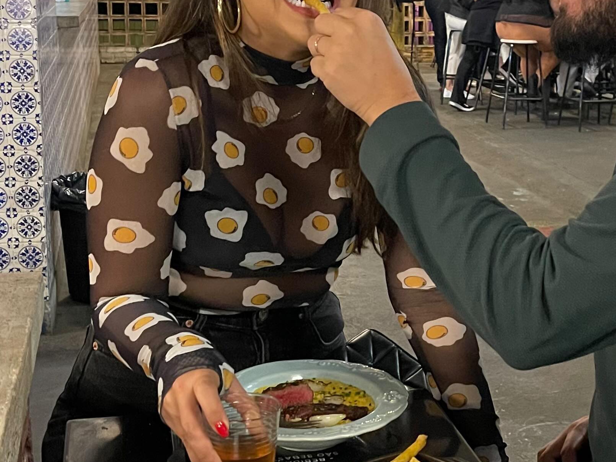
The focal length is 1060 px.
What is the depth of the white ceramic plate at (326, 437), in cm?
138.7
